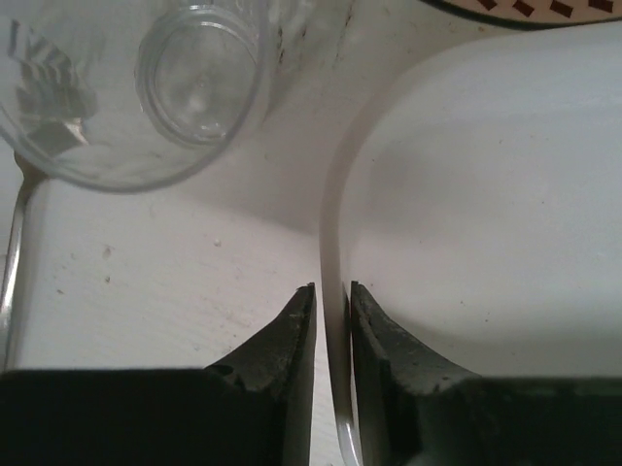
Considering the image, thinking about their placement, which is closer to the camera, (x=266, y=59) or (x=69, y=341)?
(x=266, y=59)

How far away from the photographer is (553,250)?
167 mm

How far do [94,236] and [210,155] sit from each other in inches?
2.69

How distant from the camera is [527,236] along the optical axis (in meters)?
0.166

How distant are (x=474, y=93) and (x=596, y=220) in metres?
0.077

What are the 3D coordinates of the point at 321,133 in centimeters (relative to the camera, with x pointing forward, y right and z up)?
(16.1, 0.4, 4.3)

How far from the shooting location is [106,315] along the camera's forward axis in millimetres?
186

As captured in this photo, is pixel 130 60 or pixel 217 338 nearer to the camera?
pixel 130 60

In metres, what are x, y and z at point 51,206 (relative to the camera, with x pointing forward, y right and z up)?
(0.174, -0.120, 0.013)

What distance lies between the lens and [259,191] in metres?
0.169

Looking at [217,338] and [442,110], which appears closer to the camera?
[442,110]

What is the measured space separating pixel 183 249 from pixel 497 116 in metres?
0.148

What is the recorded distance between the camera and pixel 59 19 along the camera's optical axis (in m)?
0.155

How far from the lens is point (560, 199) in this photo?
0.528ft

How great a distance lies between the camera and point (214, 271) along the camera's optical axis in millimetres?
178

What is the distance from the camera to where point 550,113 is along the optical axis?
15.2cm

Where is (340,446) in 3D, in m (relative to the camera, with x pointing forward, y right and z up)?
(0.198, 0.015, -0.111)

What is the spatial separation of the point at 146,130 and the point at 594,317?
21.9 centimetres

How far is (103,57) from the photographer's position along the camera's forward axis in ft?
0.519

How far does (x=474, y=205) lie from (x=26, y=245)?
0.207 m

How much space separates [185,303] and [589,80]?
19.7 centimetres
